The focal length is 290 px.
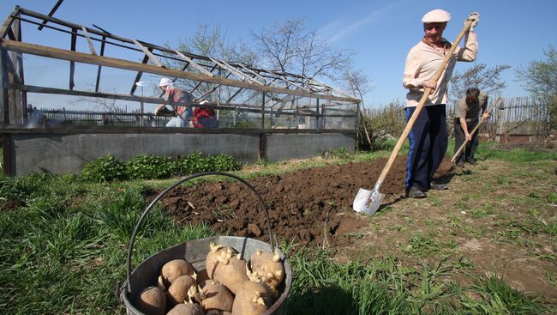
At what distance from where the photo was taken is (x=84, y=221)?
2570 mm

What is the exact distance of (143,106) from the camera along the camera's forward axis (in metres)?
6.31

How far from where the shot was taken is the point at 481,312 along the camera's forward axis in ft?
5.24

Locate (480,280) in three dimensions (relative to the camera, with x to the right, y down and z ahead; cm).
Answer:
(131, 79, 186)

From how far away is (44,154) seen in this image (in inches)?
191

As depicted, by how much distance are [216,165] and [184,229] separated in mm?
4132

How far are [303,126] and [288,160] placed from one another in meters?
1.42

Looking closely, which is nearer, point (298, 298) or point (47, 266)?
point (298, 298)

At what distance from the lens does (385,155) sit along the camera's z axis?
9305mm

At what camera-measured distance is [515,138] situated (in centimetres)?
1266

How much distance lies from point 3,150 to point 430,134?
635cm

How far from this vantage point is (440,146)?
12.6 ft

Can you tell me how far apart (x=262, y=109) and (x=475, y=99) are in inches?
199

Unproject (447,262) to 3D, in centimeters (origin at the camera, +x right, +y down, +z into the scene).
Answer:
(127, 79, 216)

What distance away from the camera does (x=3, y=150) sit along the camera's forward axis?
4477 mm

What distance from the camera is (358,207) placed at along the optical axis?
3.24 meters

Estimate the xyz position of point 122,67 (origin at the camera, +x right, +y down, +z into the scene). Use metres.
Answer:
(-3.06, -1.77, 5.65)

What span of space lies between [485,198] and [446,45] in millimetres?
2065

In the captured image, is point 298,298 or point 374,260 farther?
point 374,260

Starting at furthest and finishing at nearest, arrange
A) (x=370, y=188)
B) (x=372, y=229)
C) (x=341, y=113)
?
(x=341, y=113) → (x=370, y=188) → (x=372, y=229)

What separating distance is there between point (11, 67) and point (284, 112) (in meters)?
6.10

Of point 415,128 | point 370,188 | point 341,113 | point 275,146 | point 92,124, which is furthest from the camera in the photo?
point 341,113

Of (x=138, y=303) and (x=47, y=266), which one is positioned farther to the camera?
(x=47, y=266)
